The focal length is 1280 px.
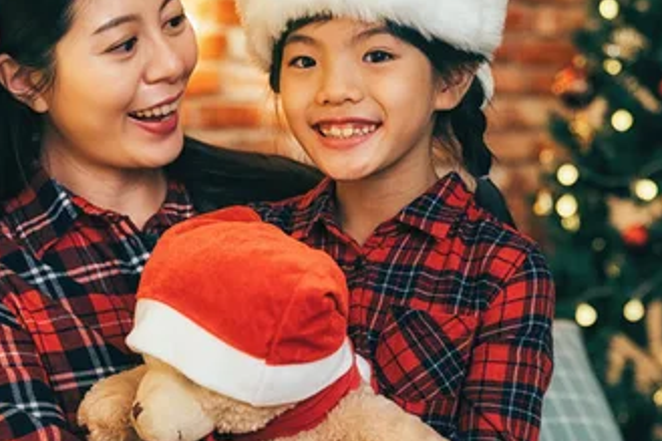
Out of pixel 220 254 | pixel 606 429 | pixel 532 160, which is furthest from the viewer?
pixel 532 160

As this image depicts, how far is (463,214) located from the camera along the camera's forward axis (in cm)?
145

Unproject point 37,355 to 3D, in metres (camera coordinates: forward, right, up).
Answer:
(1.38, -0.32, -0.15)

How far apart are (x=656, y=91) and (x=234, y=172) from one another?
1884 mm

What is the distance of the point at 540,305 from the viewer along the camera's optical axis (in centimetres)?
136

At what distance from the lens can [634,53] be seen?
337 centimetres

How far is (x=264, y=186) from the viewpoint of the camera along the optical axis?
173cm

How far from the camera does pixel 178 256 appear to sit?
3.61 ft

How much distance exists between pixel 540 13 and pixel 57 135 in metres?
2.52

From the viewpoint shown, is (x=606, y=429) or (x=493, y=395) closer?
(x=493, y=395)

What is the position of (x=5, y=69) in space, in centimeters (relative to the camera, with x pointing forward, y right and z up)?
(155, -40, 18)

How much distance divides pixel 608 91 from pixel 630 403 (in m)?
0.80

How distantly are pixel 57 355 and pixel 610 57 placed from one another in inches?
90.2

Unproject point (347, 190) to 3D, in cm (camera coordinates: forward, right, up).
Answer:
(152, 2, 4)

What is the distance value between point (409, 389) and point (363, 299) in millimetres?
125

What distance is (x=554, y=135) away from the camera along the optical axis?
343 centimetres

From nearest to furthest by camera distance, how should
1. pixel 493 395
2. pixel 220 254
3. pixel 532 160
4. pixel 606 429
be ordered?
pixel 220 254
pixel 493 395
pixel 606 429
pixel 532 160

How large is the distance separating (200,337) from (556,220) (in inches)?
95.2

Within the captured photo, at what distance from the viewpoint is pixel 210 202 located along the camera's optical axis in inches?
67.0

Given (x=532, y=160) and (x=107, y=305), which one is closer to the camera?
(x=107, y=305)

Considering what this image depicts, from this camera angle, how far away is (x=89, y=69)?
149 cm

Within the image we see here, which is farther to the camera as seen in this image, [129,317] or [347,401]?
[129,317]

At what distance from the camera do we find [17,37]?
151cm
